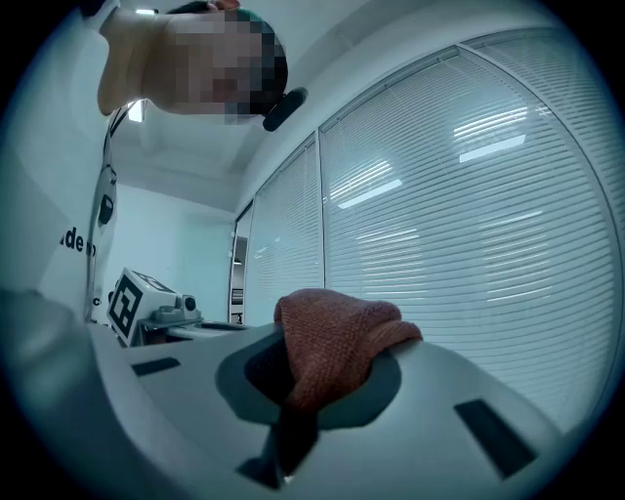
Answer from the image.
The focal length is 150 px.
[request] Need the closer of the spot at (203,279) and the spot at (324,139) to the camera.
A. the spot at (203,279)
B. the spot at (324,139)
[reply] B
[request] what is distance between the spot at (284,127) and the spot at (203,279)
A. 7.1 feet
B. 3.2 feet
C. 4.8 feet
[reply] A
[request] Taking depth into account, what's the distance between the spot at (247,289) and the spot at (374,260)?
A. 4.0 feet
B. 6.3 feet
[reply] A
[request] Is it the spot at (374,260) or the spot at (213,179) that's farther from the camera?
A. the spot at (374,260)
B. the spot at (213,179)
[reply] B
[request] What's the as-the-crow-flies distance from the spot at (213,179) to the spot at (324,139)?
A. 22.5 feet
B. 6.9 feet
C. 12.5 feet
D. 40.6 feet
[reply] B
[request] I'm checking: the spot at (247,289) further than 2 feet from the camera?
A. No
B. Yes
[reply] B
